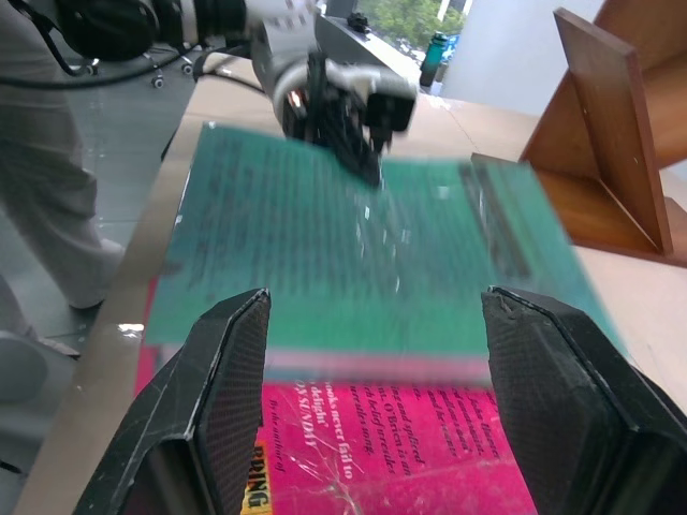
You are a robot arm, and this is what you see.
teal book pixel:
<354, 268>
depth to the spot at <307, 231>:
0.236 meters.
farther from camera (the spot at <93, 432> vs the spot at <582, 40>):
The spot at <582, 40>.
